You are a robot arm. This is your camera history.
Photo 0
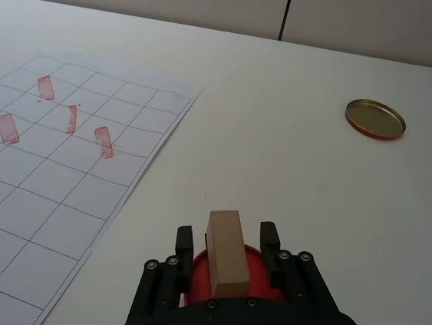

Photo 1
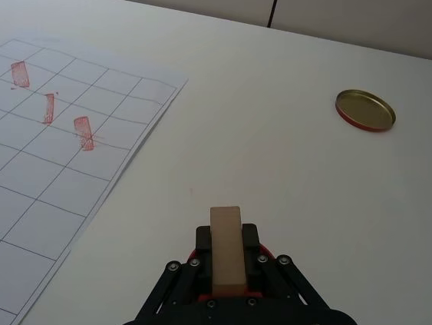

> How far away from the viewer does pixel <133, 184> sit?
approx. 0.259 m
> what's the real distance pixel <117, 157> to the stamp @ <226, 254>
approx. 0.155 m
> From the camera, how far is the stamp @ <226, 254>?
approx. 0.156 m
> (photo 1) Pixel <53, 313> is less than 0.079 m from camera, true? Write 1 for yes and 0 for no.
0
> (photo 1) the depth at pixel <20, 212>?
approx. 0.229 m
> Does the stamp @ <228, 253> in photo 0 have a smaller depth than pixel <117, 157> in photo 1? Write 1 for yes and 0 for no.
1
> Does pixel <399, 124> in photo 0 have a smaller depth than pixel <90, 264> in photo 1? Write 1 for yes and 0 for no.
0
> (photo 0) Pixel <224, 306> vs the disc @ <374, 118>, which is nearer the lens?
pixel <224, 306>
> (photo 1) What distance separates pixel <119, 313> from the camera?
approx. 0.200 m
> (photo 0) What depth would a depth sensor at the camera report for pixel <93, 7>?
approx. 0.473 m
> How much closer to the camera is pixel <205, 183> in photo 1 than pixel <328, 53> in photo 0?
0.189 m
